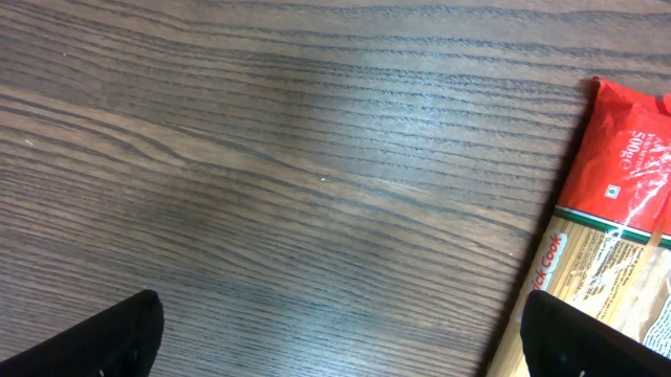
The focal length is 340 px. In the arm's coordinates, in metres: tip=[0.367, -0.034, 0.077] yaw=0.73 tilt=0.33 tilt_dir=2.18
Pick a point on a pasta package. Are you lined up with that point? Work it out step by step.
Pasta package: at (602, 261)
Going straight down, the gripper lands at: (329, 234)
Error right in the picture: about 0.133 m
Error up in the picture: about -0.009 m
Picture right, in the arm's axes = (cos(yaw), sin(yaw)) = (cos(0.73), sin(0.73)) = (0.745, 0.667)
Picture up, in the arm's axes = (-sin(yaw), cos(yaw)) = (-0.667, 0.745)
Move = error right * picture right + error up * picture up = 0.133 * (0.745, 0.667) + (-0.009) * (-0.667, 0.745) = (0.105, 0.082) m
Goal = tip + move = (0.367, -0.034) + (0.105, 0.082) = (0.472, 0.048) m
Distance to move = sqrt(0.105^2 + 0.082^2) = 0.133 m
Lined up (within 0.02 m)? 0.133 >= 0.02, so no
